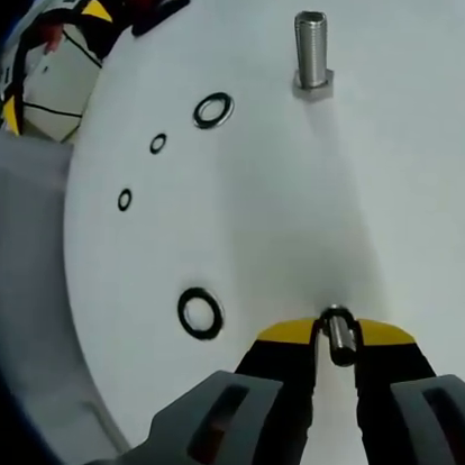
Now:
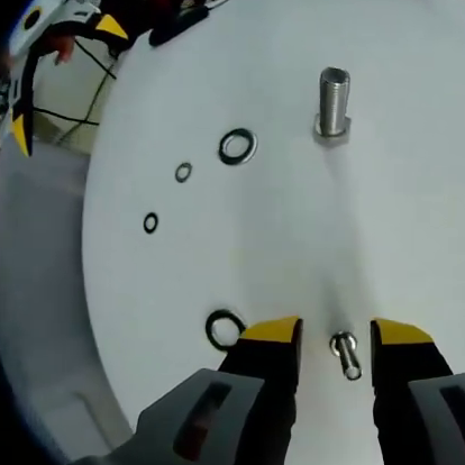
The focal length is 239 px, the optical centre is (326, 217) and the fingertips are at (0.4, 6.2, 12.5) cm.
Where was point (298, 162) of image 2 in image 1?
[277, 118]
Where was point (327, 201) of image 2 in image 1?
[310, 156]
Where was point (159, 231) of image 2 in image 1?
[133, 207]
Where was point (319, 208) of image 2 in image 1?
[301, 163]
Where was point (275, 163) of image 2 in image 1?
[253, 121]
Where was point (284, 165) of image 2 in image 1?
[262, 122]
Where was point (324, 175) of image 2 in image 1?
[305, 129]
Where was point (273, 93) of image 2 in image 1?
[252, 58]
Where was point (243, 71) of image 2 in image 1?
[222, 43]
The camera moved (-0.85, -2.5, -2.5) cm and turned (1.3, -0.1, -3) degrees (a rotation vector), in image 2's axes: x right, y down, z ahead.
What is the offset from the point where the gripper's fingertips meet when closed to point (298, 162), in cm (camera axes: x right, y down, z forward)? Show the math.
Same point in image 1: (277, 118)
Lens distortion: too large to triangulate
Depth by eye ≈ 18.6 cm
Right of the camera = (x - centre x) * depth / focal length = (298 - 326) * 18.6 / 239 = -2.2 cm
Down from the camera = (y - centre y) * depth / focal length = (162 - 217) * 18.6 / 239 = -4.3 cm
Offset = (right, down, depth) - fingertips = (-2.2, -4.3, 18.6) - (0.4, 6.2, 12.5) = (-2.6, -10.5, 6.1) cm
Between the fingers? no
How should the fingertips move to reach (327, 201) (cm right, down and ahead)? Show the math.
Same point in image 1: (310, 156)
Lens distortion: small
With the camera's turn undone = (310, 156) rotated by (-1.3, 0.1, 3) degrees = (314, 161)
Disparity in y = 161 - 201 = -40 px
Pixels from centre = 161 - 217 = -56 px
Depth = (focal length * move down - pixels from centre * move ahead) / disparity = (239 * (-2.5) - (-56) * (-2.5)) / (-40) = (-597.5 - 140) / (-40) = -737.5 / (-40) = 18.4 cm
Right of the camera = (x - centre x) * depth / focal length = (327 - 326) * 18.4 / 239 = 0.1 cm
Down from the camera = (y - centre y) * depth / focal length = (201 - 217) * 18.4 / 239 = -1.2 cm
Offset = (right, down, depth) - fingertips = (0.1, -1.2, 18.4) - (0.4, 6.2, 12.5) = (-0.3, -7.4, 5.9) cm
Between the fingers? no
